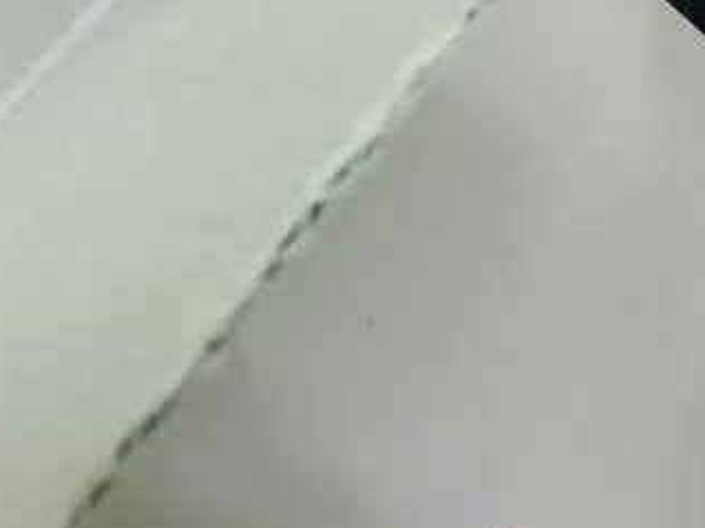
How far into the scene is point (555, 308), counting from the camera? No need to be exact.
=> The depth at point (555, 308) is 29 centimetres.
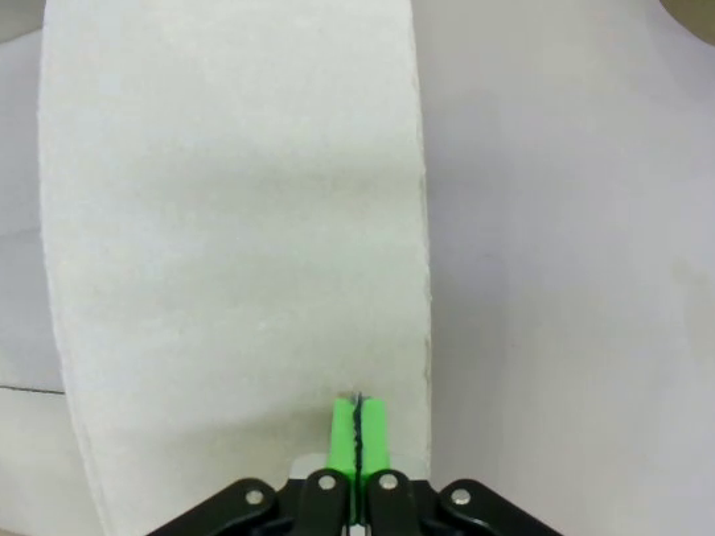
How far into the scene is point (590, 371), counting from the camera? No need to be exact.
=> The depth at point (590, 371) is 24 centimetres.
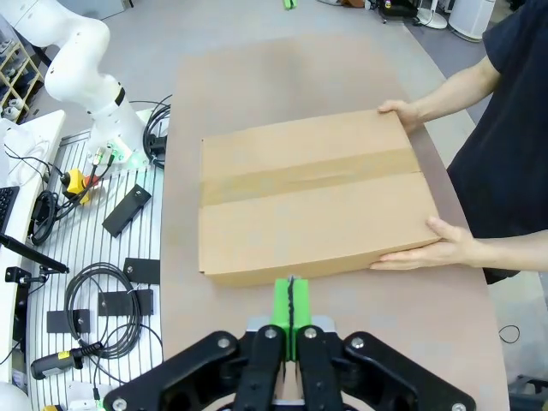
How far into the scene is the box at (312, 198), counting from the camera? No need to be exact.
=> The depth at the box at (312, 198) is 45 centimetres.
